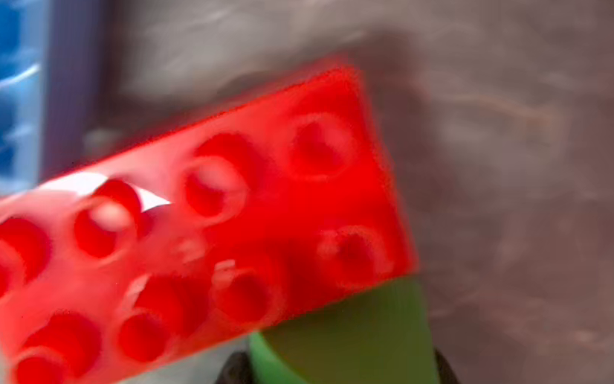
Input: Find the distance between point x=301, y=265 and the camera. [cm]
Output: Roughly 7.8 centimetres.
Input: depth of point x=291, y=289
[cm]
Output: Roughly 7.9 centimetres.
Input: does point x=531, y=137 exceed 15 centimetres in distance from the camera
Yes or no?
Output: No.
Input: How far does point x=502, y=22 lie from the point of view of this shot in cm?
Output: Roughly 8.5 centimetres.
